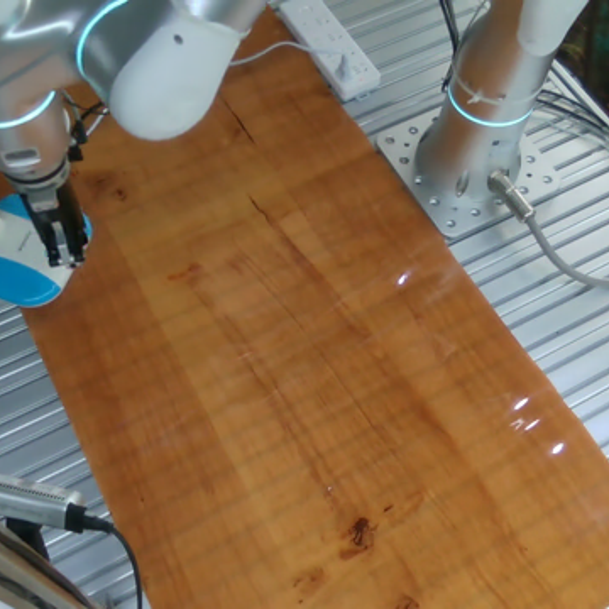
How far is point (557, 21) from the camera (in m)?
0.92
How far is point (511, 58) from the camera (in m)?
0.97
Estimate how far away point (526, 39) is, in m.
0.94
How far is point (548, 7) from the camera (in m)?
0.89
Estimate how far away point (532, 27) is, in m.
0.92
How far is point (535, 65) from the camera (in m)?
0.99
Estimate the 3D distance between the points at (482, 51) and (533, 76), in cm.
7.6
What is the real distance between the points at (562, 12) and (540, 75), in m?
0.11
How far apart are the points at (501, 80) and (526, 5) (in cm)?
13.0
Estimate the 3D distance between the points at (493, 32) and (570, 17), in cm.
9.1
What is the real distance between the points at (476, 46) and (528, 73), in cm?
7.5
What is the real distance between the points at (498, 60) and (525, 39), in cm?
5.0
